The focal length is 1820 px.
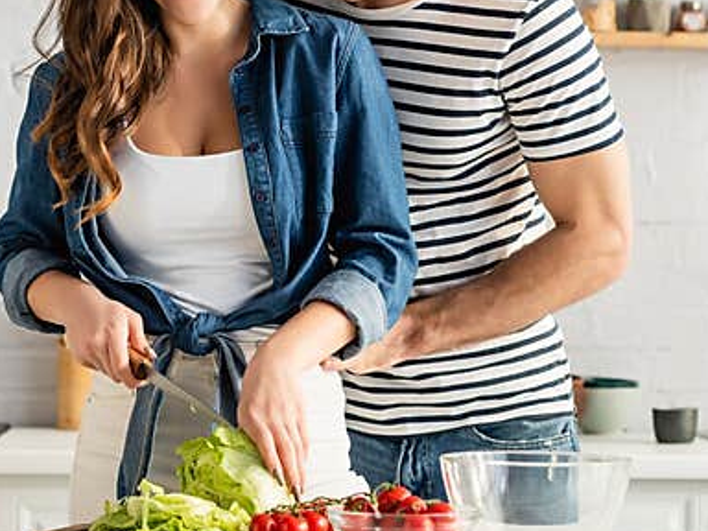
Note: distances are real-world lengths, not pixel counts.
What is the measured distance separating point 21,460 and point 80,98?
56.4 inches

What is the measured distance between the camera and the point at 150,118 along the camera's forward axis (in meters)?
2.09

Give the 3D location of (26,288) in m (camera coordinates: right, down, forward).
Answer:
(-0.37, 0.03, 2.05)

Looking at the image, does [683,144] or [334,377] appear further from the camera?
[683,144]

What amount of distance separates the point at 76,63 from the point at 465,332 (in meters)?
0.62

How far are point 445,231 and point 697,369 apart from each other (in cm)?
178

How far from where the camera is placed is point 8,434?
3.66 metres

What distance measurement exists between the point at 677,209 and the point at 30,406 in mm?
1466

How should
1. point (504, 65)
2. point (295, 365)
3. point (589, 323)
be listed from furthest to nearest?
point (589, 323) → point (504, 65) → point (295, 365)

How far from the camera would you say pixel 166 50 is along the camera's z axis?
2.11 metres

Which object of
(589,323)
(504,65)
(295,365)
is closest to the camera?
(295,365)

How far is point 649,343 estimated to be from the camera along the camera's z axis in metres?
4.01

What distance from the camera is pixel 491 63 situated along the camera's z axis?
2.27 meters

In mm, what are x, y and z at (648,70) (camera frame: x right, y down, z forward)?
(645, -428, 3999)

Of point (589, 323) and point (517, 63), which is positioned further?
point (589, 323)

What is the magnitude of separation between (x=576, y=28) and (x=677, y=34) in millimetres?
1640

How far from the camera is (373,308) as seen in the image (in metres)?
1.95

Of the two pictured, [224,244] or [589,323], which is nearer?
[224,244]

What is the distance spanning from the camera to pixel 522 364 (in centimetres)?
241

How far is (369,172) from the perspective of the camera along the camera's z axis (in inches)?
80.4

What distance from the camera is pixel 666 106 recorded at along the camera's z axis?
13.1 feet

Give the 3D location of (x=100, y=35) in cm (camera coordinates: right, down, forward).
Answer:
(-29, -26, 203)

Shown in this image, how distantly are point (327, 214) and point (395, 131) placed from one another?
172mm
